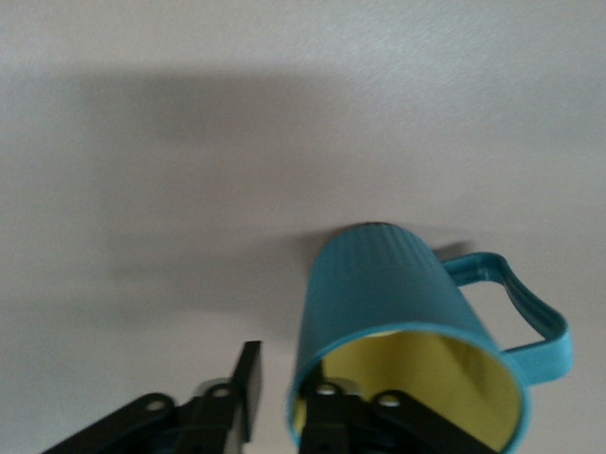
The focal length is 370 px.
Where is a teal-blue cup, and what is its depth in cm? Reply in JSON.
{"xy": [390, 323], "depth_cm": 11.7}
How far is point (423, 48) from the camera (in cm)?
16.7
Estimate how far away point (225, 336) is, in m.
0.224
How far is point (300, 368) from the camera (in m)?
0.125
